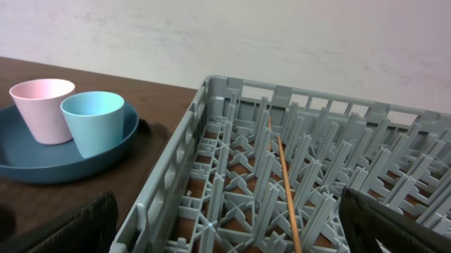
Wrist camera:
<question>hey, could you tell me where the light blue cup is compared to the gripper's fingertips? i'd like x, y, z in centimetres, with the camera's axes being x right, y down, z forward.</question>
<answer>(-19.2, -6.0, 24.2)</answer>
